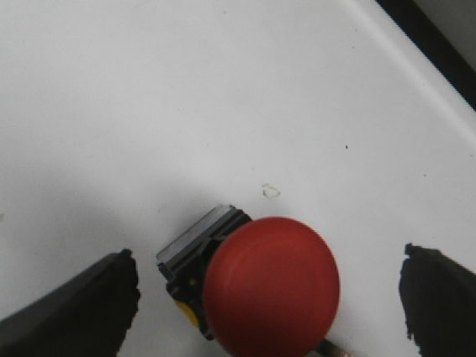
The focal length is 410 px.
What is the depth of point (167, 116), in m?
0.17
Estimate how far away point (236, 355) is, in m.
0.11
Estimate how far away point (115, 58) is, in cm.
16.8
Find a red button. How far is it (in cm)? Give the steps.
Location: (271, 293)
Edges: (203, 291), (339, 291)
Span in pixels = 339 - 203 = 136 px
Real span ~ 3.8 cm
Distance = focal length * real span / span in pixels = 410 * 3.8 / 136 = 11.5 cm
